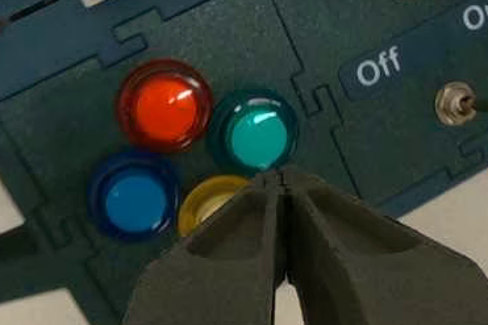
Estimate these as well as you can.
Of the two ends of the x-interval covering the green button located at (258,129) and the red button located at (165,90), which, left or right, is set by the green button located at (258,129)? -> right
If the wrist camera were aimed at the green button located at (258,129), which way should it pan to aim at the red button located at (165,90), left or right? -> left
